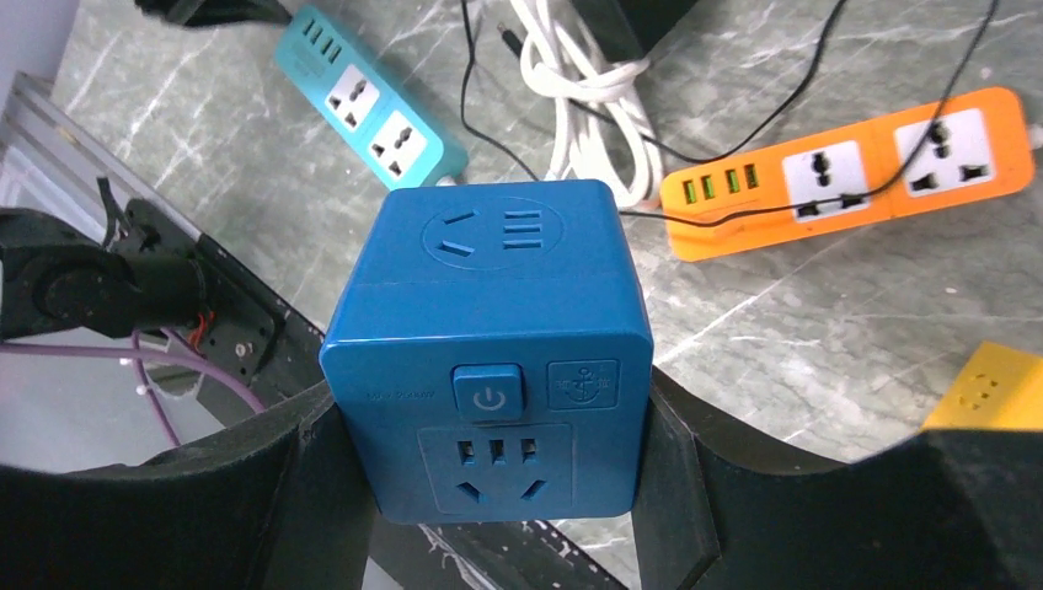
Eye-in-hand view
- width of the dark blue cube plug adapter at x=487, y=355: 59 millimetres
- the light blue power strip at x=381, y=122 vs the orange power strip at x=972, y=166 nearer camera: the orange power strip
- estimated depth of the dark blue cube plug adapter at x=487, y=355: 95 millimetres
